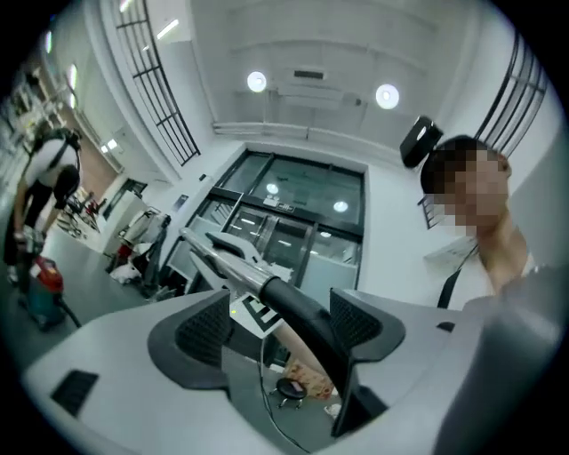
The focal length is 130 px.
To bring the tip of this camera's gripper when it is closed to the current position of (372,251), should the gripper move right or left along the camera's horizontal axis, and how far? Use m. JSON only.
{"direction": "right", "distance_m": 1.504}

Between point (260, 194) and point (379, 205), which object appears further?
point (260, 194)

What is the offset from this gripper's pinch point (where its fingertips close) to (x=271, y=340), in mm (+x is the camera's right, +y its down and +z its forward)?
(-181, 1687, 1551)

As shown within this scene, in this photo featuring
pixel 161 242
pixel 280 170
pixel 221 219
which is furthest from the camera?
pixel 280 170

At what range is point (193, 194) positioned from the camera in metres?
2.749

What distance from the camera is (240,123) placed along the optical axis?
135.75 inches

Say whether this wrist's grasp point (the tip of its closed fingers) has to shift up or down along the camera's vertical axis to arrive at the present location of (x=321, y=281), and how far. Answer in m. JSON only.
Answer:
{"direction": "down", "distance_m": 0.899}

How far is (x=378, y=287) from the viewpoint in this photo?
1.730 meters

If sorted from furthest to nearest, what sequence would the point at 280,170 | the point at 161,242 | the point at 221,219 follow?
the point at 280,170 → the point at 221,219 → the point at 161,242

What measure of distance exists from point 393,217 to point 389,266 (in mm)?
1049

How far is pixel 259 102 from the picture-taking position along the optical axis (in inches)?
120.78

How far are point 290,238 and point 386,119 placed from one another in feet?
13.467

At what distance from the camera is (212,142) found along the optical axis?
3.824m

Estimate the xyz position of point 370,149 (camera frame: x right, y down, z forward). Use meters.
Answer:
(2.320, -2.025, 2.946)

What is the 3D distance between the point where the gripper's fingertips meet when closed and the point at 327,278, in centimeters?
235.7

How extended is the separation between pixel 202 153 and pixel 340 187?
165.41 inches

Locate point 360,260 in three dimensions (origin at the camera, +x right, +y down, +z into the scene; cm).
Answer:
(140.0, 64.0, 220.5)

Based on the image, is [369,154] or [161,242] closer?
[161,242]

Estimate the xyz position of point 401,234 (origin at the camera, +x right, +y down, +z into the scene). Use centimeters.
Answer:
(226.8, 16.6, 209.8)

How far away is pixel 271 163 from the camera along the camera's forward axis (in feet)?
12.201

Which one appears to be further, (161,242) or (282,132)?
(282,132)

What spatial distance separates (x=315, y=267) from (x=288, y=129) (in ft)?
11.605

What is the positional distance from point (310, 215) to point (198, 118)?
4.296 meters

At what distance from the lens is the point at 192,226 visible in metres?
2.762

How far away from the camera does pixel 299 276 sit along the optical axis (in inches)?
83.05

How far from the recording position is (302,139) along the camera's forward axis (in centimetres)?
339.8

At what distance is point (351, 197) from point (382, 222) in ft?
3.537
